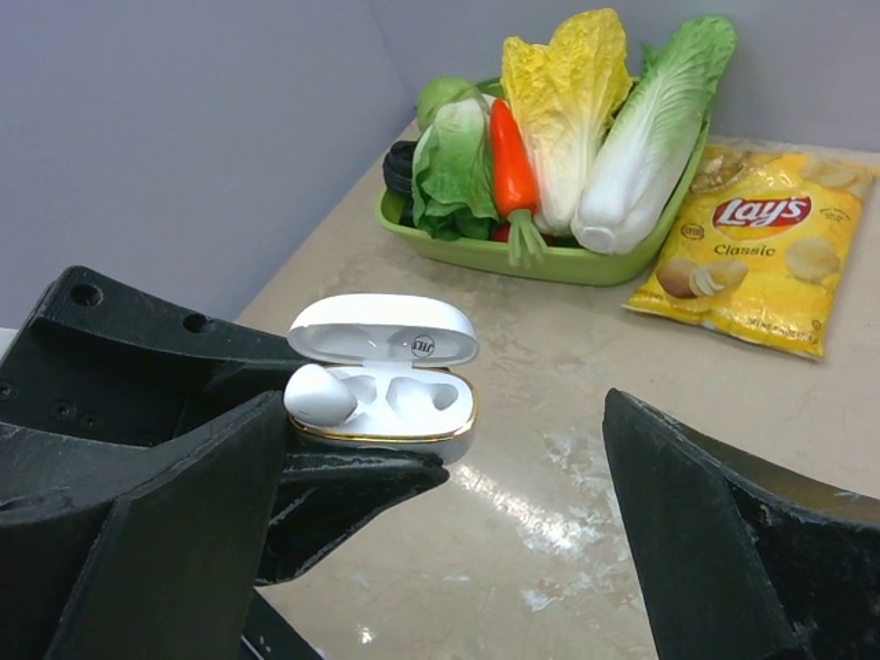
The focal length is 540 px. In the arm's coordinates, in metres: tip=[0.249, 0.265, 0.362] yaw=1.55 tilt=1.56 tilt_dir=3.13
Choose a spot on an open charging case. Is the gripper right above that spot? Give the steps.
Open charging case: at (385, 330)
Going straight down, the gripper lands at: (445, 403)
Error right in the picture ≈ -0.010 m
Error up in the picture ≈ 0.013 m
Picture right, in the arm's axes = (cos(yaw), sin(yaw)) = (cos(1.55), sin(1.55)) = (0.021, 1.000)
Picture up, in the arm's axes = (-sin(yaw), cos(yaw)) = (-1.000, 0.021)
Move = error right × picture right + error up × picture up = -0.010 × (0.021, 1.000) + 0.013 × (-1.000, 0.021) = (-0.013, -0.010) m
Target = tip + move = (0.249, 0.265) + (-0.013, -0.010) = (0.236, 0.255) m
Length of the move = √((-0.013)² + (-0.010)²) = 0.016 m
Lined up (within 0.02 m)? 0.016 < 0.02, so yes
